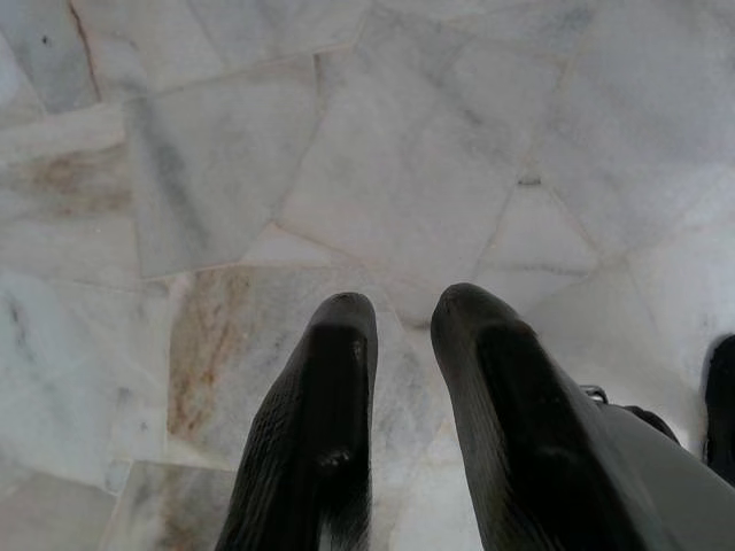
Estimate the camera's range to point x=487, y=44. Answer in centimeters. Somewhere near 68.0 centimeters.
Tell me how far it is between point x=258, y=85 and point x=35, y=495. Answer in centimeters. Around 79.6 centimeters.
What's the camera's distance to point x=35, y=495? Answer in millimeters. I'd say 803 millimeters.
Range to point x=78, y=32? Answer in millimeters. It's roughly 849 millimeters from the lens.
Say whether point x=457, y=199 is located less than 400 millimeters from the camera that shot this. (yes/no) no
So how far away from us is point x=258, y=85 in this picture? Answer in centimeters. Looks like 74.2 centimeters.
